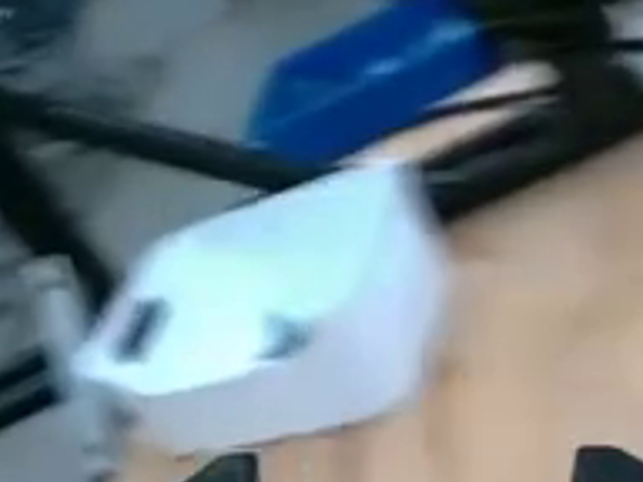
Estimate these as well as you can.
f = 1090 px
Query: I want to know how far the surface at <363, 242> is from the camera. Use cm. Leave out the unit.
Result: 62.9
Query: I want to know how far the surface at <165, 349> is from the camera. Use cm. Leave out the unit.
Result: 67.0
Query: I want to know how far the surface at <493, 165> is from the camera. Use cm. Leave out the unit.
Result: 69.6
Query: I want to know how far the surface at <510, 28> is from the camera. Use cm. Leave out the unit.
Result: 66.0
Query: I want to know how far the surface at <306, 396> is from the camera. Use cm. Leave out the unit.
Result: 57.4
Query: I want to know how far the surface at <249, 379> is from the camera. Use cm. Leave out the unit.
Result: 57.2
